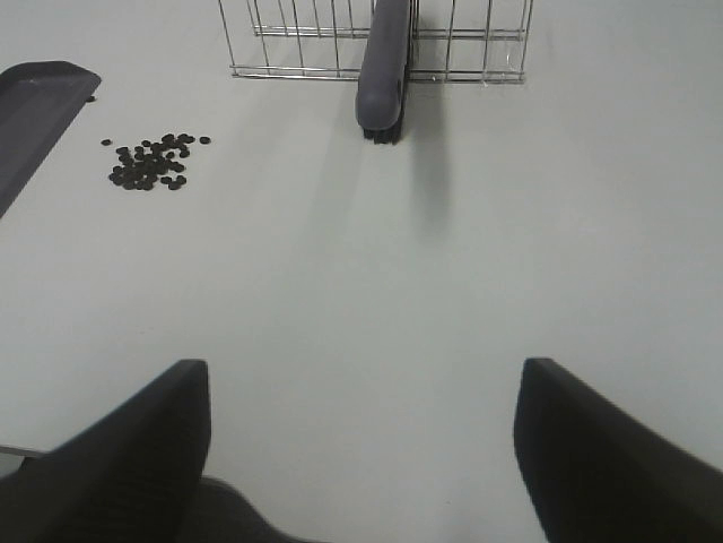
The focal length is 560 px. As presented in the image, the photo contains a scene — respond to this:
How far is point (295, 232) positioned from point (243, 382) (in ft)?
0.434

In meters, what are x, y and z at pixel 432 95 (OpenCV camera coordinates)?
(0.069, -0.154, 0.559)

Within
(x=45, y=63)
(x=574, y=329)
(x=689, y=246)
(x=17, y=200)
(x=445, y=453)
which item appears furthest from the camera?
(x=45, y=63)

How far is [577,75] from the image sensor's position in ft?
1.851

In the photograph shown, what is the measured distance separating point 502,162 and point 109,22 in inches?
19.65

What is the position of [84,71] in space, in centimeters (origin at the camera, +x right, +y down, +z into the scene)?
(-29.6, -19.2, 60.9)

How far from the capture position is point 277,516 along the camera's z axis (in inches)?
12.69

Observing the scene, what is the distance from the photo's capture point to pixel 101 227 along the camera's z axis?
46.9 centimetres

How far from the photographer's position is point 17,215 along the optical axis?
48.4 centimetres

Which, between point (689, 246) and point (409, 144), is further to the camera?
point (409, 144)

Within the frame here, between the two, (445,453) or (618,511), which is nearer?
(618,511)

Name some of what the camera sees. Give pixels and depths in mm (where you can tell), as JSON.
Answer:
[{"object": "beans", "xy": [153, 161], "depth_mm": 518}, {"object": "brush", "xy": [383, 74], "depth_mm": 354}, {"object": "wire rack", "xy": [339, 44]}]

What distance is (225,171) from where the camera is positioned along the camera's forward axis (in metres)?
0.505

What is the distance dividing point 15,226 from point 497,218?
39.8 centimetres

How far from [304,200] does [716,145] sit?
356 millimetres

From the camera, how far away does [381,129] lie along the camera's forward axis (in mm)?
349

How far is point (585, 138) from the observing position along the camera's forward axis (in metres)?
0.505

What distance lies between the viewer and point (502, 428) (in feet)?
1.134
